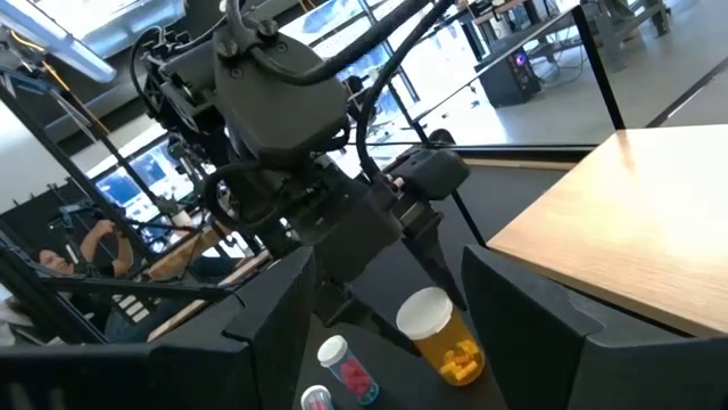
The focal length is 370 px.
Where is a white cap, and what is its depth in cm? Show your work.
Position in the image: (425, 311)
Edges: (405, 333), (445, 293)
Size in the image = sqrt((445 - 405)**2 + (333 - 293)**2) = 57 px
Physical size ~ 4.2 cm
Distance = focal length * physical size / size in the image = 370 * 4.2 / 57 = 27.3 cm
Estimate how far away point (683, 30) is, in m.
2.75
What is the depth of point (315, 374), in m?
0.38
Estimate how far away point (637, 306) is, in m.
0.21
